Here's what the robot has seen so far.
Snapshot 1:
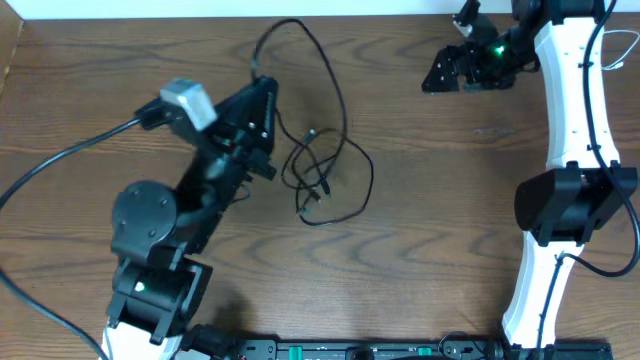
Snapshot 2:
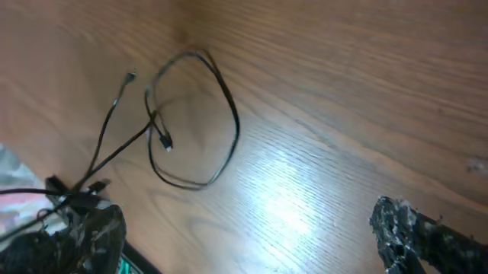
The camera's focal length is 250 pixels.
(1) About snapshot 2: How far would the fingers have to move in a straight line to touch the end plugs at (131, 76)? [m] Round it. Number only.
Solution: 0.40
